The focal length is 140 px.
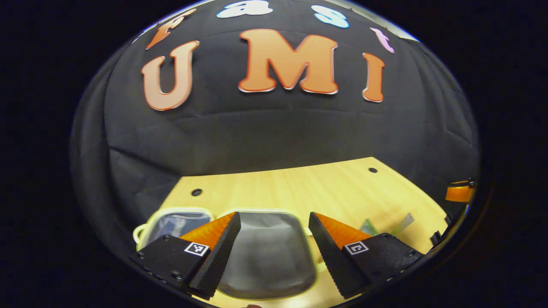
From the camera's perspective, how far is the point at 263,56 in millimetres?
356

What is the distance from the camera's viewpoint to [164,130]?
18.37 inches

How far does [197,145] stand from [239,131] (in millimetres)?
196

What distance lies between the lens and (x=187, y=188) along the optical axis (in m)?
0.51

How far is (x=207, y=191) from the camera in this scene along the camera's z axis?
49.8 cm

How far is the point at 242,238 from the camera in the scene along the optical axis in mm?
304

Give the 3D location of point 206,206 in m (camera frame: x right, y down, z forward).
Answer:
(-0.237, 0.203, 0.422)

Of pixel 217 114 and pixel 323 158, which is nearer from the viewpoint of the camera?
pixel 217 114

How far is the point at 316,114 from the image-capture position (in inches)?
20.16

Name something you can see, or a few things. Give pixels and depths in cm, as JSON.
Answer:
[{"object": "table", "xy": [299, 188], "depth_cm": 51.4}, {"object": "suitcase", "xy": [265, 252], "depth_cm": 26.5}]

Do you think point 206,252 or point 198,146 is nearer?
point 206,252

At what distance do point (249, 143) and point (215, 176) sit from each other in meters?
0.24

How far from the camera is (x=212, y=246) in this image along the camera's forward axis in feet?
0.25

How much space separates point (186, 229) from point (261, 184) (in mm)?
351

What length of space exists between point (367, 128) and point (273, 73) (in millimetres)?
546

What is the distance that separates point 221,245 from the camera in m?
0.08

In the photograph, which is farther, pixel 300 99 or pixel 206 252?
pixel 300 99

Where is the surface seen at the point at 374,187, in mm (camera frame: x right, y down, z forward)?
(438, 152, 460)
